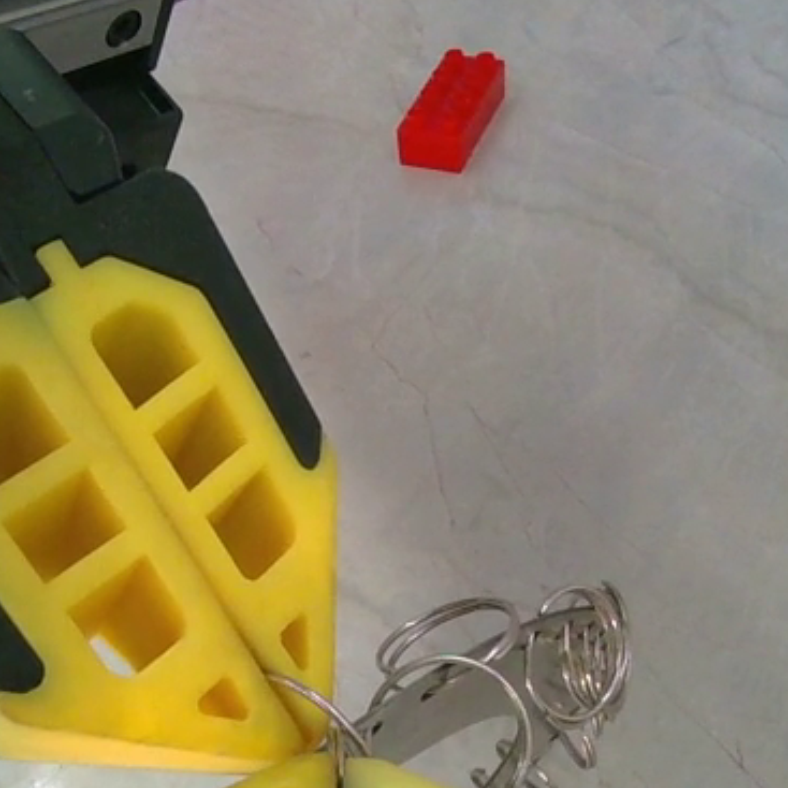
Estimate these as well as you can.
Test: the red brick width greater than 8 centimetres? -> no
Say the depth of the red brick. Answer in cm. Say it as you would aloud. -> thirty-nine centimetres
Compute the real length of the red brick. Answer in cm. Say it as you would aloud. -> seven centimetres
